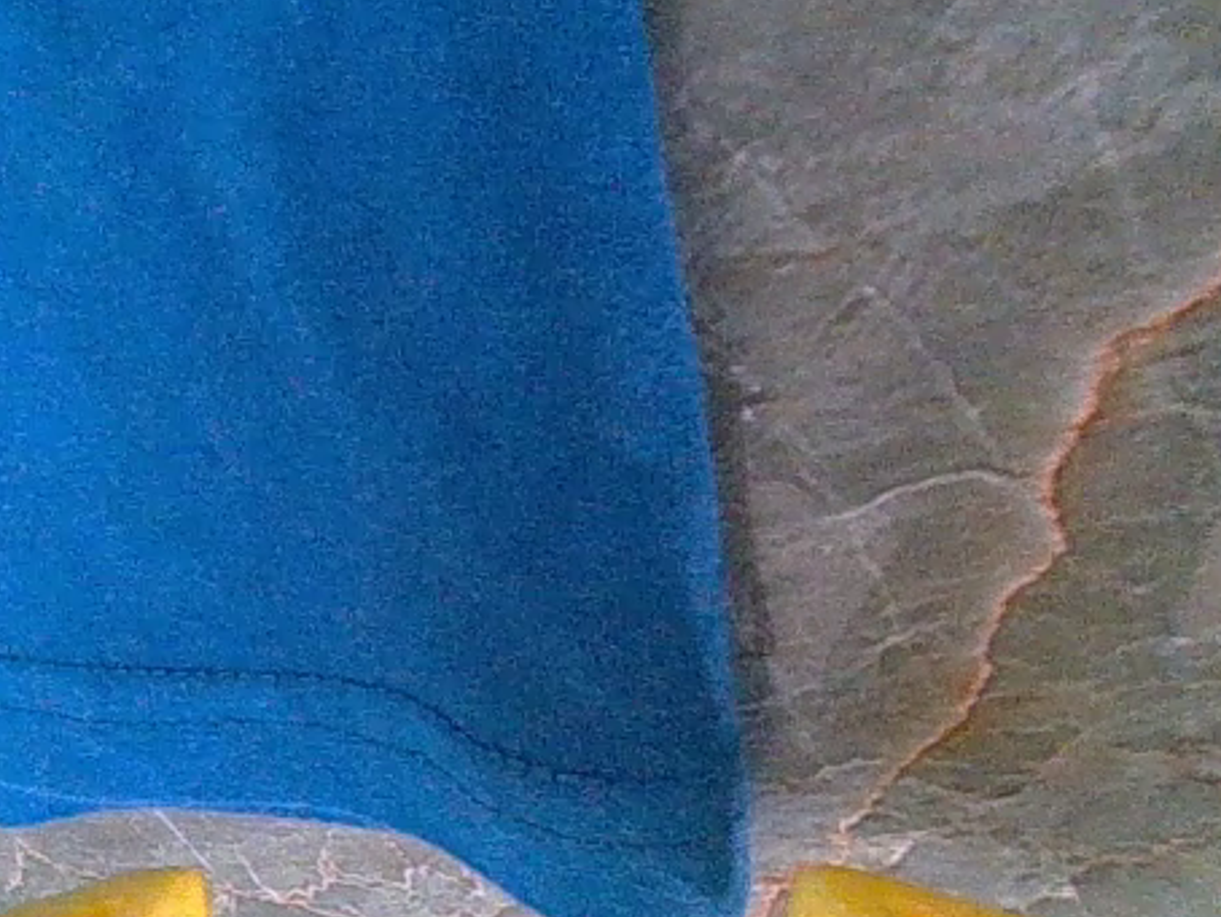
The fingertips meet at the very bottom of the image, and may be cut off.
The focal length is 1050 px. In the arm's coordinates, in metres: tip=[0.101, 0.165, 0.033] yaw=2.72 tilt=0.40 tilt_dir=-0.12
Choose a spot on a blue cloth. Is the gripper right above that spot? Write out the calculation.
Blue cloth: at (154, 337)
Where the gripper would land: (568, 762)
Gap right in the image: about -0.043 m
Gap up in the image: about 0.040 m
Image right, in the arm's axes = (cos(yaw), sin(yaw)) = (cos(2.72), sin(2.72)) = (-0.912, 0.409)
Image up, in the arm's axes = (-sin(yaw), cos(yaw)) = (-0.409, -0.912)
Move = gap right * image right + gap up * image up = -0.043 * (-0.912, 0.409) + 0.040 * (-0.409, -0.912) = (0.023, -0.054) m
Target = tip + move = (0.101, 0.165) + (0.023, -0.054) = (0.124, 0.111) m
Length of the move = sqrt(0.023^2 + (-0.054)^2) = 0.059 m
Lined up (within 0.02 m)? 0.059 >= 0.02, so no
